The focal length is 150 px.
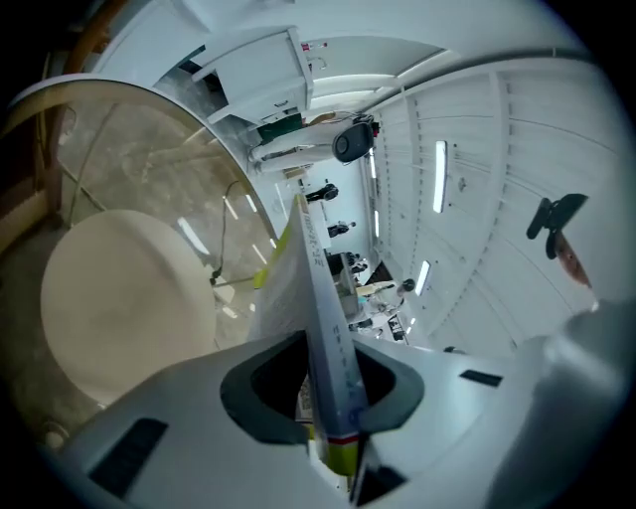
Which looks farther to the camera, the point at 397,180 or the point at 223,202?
the point at 397,180

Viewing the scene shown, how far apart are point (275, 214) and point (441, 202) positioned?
104.84 inches

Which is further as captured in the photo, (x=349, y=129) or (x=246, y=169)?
(x=246, y=169)

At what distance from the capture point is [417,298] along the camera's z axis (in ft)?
13.625

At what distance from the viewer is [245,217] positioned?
1.234 ft

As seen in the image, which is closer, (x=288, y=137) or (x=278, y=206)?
(x=288, y=137)

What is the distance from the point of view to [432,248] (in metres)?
3.033

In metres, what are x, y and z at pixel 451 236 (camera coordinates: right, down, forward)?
(2.625, -0.382, 2.318)

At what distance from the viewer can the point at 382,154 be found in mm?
4016

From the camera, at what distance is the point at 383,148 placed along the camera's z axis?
3849mm

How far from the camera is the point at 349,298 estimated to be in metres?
1.727

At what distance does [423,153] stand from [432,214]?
52.22 inches

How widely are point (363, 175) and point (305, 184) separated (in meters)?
2.250

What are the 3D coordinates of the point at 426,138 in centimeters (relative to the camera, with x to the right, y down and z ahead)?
(218.1, -232.6, 210.5)

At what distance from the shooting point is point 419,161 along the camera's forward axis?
259.3 centimetres

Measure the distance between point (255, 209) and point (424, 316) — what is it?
529.4 centimetres

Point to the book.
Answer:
[319, 288]

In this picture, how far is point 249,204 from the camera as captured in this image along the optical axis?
371 millimetres
